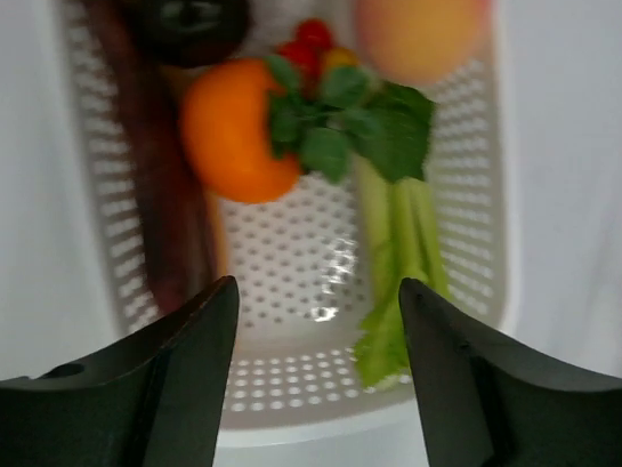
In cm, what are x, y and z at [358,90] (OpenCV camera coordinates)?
(2.7, -8.1, 25.2)

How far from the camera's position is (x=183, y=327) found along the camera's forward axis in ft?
0.33

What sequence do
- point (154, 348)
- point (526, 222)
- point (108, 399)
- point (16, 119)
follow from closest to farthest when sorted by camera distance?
point (108, 399)
point (154, 348)
point (16, 119)
point (526, 222)

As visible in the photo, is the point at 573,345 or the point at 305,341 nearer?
the point at 305,341

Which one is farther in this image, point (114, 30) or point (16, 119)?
point (16, 119)

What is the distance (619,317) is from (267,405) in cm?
30.5

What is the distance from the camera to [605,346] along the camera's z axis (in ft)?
1.20

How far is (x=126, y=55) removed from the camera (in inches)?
9.24

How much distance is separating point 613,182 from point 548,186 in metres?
0.06

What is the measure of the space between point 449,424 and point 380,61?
0.20 m

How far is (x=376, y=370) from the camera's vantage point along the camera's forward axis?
264mm

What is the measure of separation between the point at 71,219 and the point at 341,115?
0.649ft

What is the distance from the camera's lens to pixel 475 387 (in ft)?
0.27

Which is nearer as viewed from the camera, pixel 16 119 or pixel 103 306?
pixel 103 306

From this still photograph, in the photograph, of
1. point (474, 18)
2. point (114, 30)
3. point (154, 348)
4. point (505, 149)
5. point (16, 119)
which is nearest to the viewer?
point (154, 348)

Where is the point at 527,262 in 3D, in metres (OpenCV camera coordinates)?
(0.175, 0.023, 0.350)

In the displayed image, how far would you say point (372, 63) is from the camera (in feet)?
0.83

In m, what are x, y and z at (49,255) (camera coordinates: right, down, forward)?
(-0.179, 0.015, 0.310)

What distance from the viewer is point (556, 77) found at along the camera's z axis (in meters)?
0.34

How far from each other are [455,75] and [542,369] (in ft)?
0.85

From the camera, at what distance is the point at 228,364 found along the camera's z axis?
0.14 metres

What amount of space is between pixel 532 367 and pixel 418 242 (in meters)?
0.23

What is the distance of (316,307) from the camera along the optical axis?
13.12 inches
